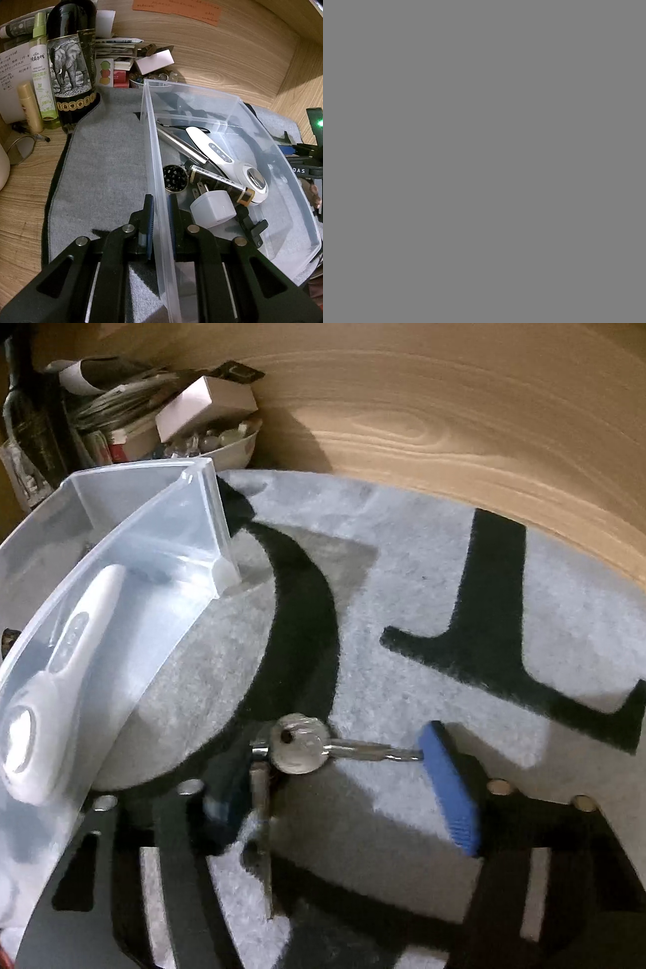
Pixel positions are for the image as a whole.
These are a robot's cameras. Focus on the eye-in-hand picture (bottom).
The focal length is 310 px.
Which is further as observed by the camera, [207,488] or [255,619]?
[255,619]

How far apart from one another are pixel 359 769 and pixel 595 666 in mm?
148

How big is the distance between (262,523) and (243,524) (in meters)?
0.01

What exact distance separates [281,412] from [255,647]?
0.826 ft

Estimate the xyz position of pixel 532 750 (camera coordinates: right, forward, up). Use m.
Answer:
(0.093, 0.107, -0.047)

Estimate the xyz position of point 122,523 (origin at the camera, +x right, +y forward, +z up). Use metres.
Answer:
(-0.075, 0.090, 0.045)

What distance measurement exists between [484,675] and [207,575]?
153 millimetres

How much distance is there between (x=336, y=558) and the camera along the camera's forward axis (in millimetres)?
175

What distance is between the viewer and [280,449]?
0.27m

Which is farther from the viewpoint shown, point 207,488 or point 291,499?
point 291,499

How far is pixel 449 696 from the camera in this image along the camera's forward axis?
0.411 ft

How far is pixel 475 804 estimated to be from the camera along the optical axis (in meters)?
0.06

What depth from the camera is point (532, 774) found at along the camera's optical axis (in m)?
0.10

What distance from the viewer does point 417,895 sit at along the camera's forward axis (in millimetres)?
81

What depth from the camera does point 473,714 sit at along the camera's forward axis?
0.12m

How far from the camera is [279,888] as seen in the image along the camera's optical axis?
0.09 meters

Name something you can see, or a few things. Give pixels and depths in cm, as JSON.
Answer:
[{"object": "keys", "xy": [300, 743], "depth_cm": 11.4}, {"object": "grey mat", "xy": [530, 572], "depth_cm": 16.1}]

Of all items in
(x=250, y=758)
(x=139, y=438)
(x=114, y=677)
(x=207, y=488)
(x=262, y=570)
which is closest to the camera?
(x=250, y=758)
